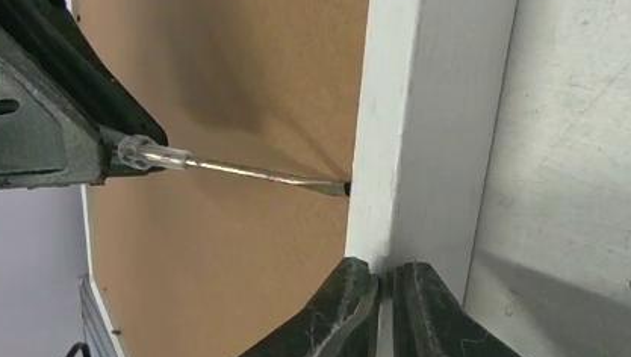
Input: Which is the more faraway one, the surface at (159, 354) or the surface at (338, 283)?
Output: surface at (159, 354)
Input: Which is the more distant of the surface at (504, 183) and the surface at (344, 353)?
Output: surface at (504, 183)
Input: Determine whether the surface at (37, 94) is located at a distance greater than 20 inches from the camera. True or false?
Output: false
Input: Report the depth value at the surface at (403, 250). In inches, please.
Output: 5.7
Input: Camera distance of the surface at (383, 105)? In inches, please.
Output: 5.6
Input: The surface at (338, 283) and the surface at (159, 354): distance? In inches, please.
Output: 12.1
